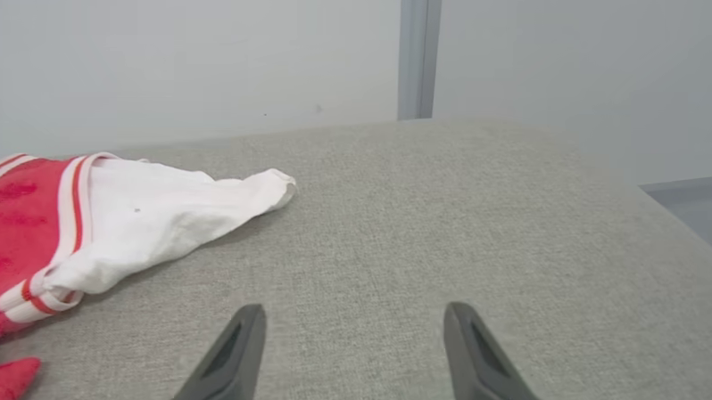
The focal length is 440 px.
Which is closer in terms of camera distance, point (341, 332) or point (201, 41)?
point (341, 332)

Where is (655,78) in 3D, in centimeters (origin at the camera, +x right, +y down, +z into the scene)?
(45.5, -18.4, 68.9)

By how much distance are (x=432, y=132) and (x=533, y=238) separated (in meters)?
0.15

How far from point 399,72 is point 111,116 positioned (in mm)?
325

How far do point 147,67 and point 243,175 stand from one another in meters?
0.24

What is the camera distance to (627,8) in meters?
0.62

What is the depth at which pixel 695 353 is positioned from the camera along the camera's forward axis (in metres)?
0.18

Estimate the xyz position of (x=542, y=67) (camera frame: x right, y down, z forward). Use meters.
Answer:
(0.255, -0.181, 0.626)

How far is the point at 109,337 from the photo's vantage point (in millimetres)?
188

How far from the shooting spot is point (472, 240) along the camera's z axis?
0.809 feet

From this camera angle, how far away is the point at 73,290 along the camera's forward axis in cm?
19.4

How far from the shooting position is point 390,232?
0.25m

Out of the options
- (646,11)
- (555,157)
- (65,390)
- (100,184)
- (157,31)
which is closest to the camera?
(65,390)

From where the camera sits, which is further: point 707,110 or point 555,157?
point 707,110

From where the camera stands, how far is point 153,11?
17.21 inches

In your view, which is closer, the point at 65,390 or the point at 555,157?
the point at 65,390

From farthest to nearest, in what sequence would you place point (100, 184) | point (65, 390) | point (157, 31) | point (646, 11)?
point (646, 11), point (157, 31), point (100, 184), point (65, 390)

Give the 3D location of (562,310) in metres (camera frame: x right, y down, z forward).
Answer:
(0.097, 0.052, 0.204)

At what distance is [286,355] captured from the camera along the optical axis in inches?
7.13

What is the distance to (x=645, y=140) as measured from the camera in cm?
74.9

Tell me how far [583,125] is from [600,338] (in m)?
0.59

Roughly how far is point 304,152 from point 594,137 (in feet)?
1.87

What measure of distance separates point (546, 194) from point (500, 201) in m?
0.03
